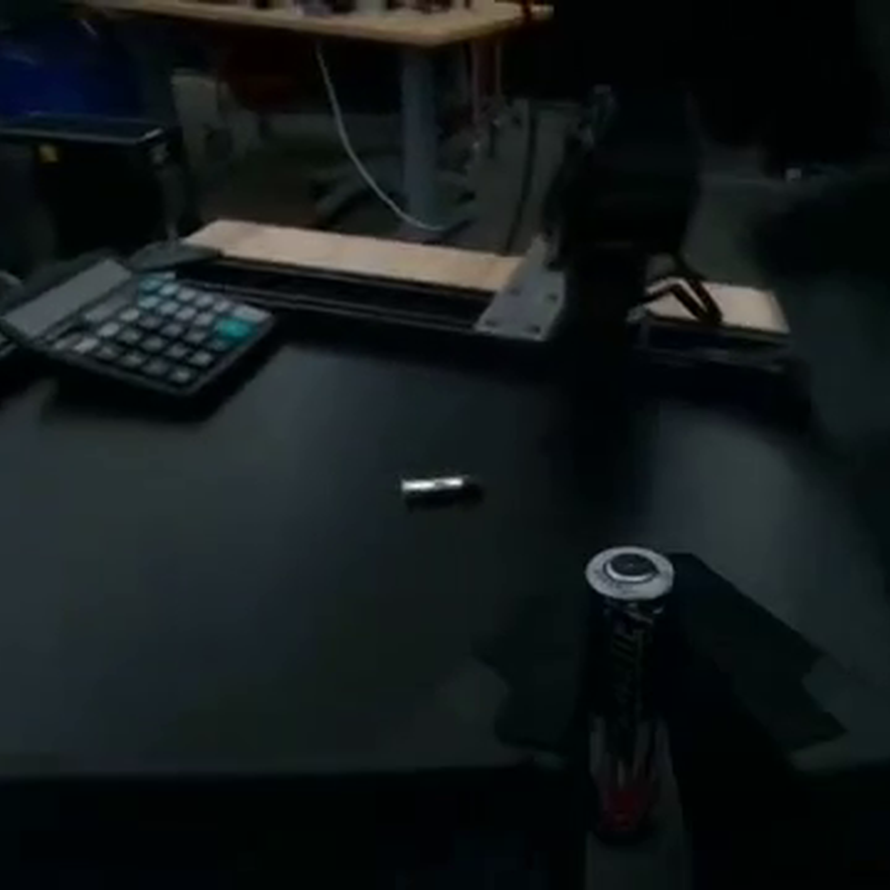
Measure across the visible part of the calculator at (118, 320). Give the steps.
Actual size ≈ 15.9 cm
Endpoints: (27, 293), (247, 360)
Size in the image = sqrt((247 - 27)^2 + (360 - 293)^2) = 230 px
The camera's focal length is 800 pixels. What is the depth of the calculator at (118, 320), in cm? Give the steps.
Depth = focal length * actual size / size in the image = 800 * 15.9 / 230 = 55.3 cm
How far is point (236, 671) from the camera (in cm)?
34.7
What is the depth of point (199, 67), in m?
3.131
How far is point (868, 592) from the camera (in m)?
0.398
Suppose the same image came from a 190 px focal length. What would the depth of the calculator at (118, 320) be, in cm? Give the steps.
Depth = focal length * actual size / size in the image = 190 * 15.9 / 230 = 13.1 cm
